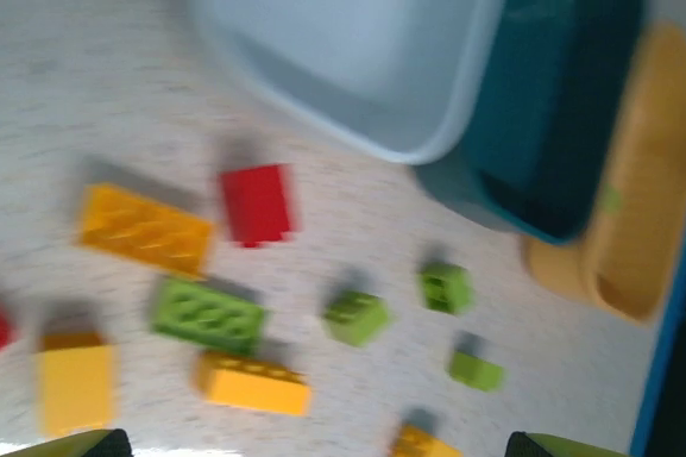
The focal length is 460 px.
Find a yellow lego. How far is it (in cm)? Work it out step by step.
Location: (127, 225)
Edge pixels: (85, 211), (206, 248)
Size in the image = √((206 − 85)² + (248 − 211)²) = 127 px
Actual size ≈ 6.0 cm
Distance from the camera = focal length × actual size / size in the image = 460 × 6.0 / 127 = 21.7 cm
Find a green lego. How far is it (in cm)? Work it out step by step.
Location: (190, 312)
Edge pixels: (157, 302), (259, 331)
Size in the image = √((259 − 157)² + (331 − 302)²) = 106 px
Actual size ≈ 6.2 cm
Distance from the camera = focal length × actual size / size in the image = 460 × 6.2 / 106 = 26.9 cm
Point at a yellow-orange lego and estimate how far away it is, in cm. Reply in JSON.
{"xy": [419, 452], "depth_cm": 34.6}
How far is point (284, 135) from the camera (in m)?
0.282
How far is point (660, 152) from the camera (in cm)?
46.9
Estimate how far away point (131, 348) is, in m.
0.251
